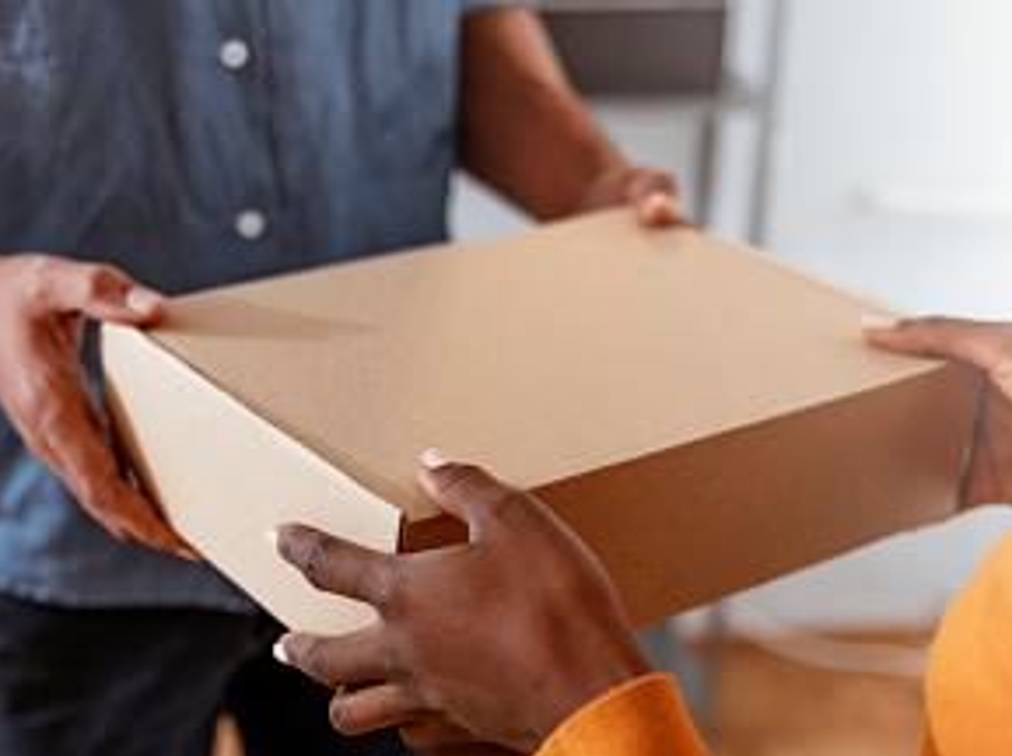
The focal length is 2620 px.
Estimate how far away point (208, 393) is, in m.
1.270
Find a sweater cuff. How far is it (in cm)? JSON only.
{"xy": [607, 736], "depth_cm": 108.3}
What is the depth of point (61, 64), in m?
1.471
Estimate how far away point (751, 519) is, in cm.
129.1
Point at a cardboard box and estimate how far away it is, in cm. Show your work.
Location: (544, 400)
Endpoints: (110, 400), (971, 414)
Apparent span = √((971 − 110)² + (414 − 400)²) = 861 px
Real span ≈ 42.9 cm
Distance from the camera = focal length × real span / apparent span = 2620 × 42.9 / 861 = 130.5 cm
